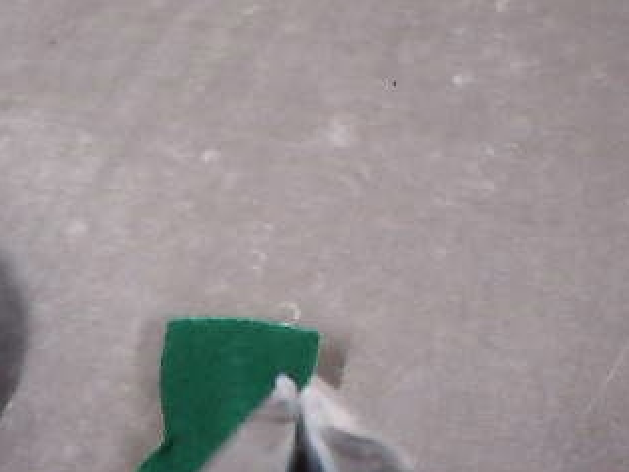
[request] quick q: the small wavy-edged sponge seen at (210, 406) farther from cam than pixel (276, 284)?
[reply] no
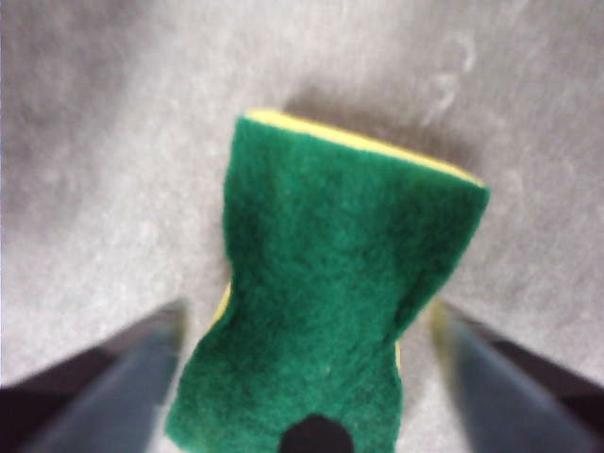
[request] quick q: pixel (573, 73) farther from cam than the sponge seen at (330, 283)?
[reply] yes
